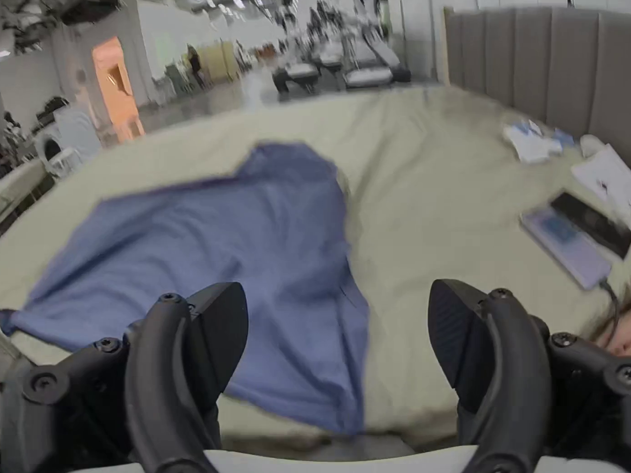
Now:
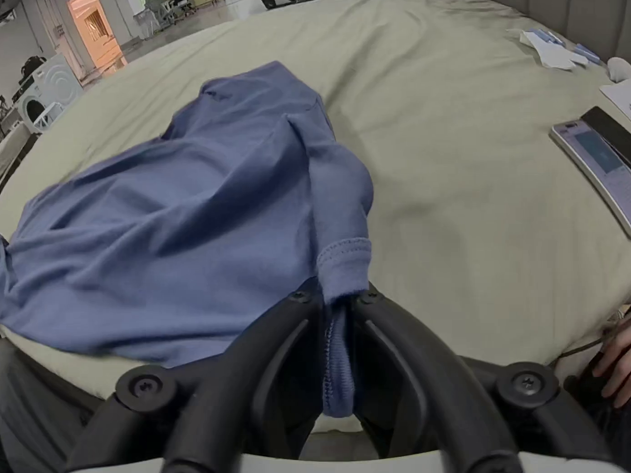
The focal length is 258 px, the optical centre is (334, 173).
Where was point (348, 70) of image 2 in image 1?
[363, 176]
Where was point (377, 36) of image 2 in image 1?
[385, 142]
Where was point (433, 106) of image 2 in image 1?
[429, 207]
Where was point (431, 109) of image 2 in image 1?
[428, 210]
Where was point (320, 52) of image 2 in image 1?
[339, 156]
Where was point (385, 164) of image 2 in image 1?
[394, 253]
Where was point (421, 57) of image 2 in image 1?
[421, 163]
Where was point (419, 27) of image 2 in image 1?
[420, 132]
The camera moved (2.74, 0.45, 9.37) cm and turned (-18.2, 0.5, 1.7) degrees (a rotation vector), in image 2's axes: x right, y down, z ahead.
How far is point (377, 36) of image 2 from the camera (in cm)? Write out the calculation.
Same point in image 1: (385, 142)
Lens distortion: too large to triangulate
Depth by eye ≈ 44.4 cm
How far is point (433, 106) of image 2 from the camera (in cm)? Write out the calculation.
Same point in image 1: (429, 207)
Lens distortion: too large to triangulate
Depth by eye ≈ 27.0 cm
